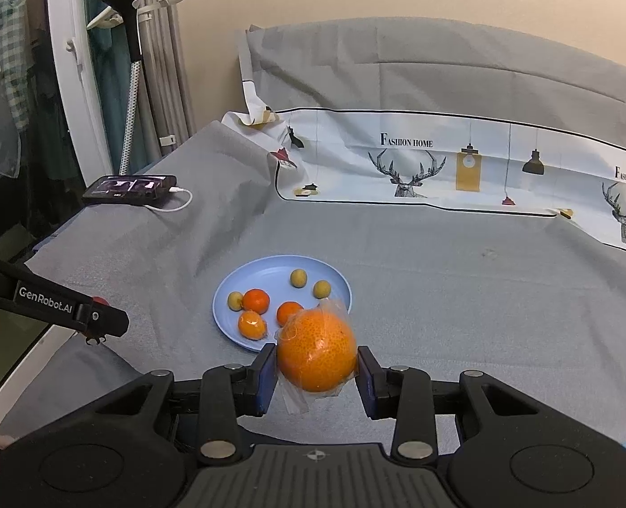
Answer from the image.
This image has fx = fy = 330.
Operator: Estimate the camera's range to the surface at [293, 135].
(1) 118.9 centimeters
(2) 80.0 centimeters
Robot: (2) 80.0 centimeters
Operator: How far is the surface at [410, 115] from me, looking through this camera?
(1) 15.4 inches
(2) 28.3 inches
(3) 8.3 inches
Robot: (2) 28.3 inches
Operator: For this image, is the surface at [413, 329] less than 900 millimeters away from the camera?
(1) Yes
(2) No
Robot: (1) Yes
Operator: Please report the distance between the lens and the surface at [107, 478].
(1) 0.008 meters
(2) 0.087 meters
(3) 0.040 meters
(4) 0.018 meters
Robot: (3) 0.040 meters
